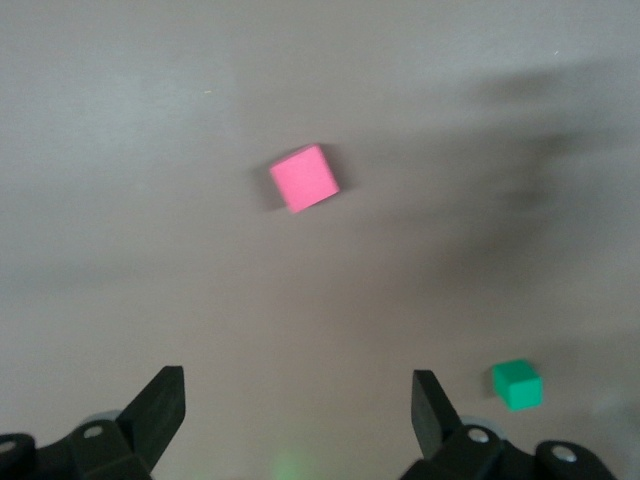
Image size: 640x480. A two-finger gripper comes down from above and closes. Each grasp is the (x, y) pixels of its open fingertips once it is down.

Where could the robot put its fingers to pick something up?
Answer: [[497, 401], [532, 361]]

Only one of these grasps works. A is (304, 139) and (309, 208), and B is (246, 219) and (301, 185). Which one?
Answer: A

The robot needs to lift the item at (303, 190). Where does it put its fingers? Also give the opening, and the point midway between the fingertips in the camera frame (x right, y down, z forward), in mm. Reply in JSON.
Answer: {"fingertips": [[274, 191], [333, 161]], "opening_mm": 81, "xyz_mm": [-23, -83, 474]}

